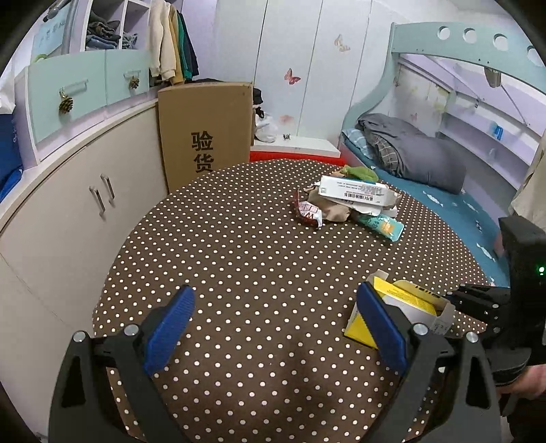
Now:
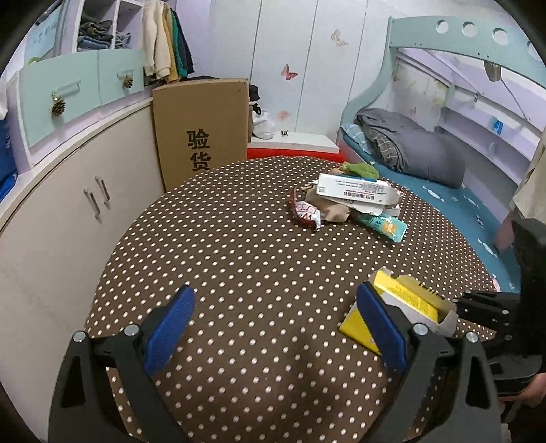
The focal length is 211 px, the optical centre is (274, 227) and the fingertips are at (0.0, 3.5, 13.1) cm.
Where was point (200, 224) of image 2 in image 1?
[201, 225]
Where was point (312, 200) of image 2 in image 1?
[314, 200]
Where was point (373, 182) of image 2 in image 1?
[372, 184]
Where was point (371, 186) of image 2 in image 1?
[369, 188]
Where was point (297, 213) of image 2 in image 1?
[300, 212]
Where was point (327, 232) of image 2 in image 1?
[328, 230]
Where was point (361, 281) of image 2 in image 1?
[360, 277]
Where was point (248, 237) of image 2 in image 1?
[251, 236]
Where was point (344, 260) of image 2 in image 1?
[344, 257]
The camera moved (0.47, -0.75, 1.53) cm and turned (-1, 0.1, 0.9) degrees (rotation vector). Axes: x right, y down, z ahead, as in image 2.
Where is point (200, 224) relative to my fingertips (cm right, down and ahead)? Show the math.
Same point in image 1: (201, 225)
Lens distortion: small
Without the rotation = (201, 225) rotated by (1, -0.1, -0.9) degrees = (201, 222)
Disparity in y = 222 − 224 = -2 px, too small to triangulate
Depth ≈ 24.8 cm
Right of the camera ≈ -9.1 cm
Down from the camera ≈ -0.3 cm
From the fingertips = (right, down, depth) − fingertips = (-9.1, -0.3, 24.8) − (0.0, 3.5, 13.1) = (-9.1, -3.8, 11.7) cm
If I closed now, would that point be between the fingertips? no
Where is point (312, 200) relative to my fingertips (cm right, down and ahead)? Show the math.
Same point in image 1: (314, 200)
Lens distortion: small
Without the rotation = (314, 200) rotated by (1, -0.1, -0.9) degrees = (313, 196)
Disparity in y = 196 − 200 = -4 px, too small to triangulate
Depth ≈ 27.0 cm
Right of the camera = (x − centre x) × depth / focal length = (312 − 274) × 27.0 / 211 = 4.9 cm
Down from the camera = (y − centre y) × depth / focal length = (200 − 227) × 27.0 / 211 = -3.5 cm
From the fingertips = (right, down, depth) − fingertips = (4.9, -3.5, 27.0) − (0.0, 3.5, 13.1) = (4.9, -7.0, 13.9) cm
If I closed now, would that point be between the fingertips? no
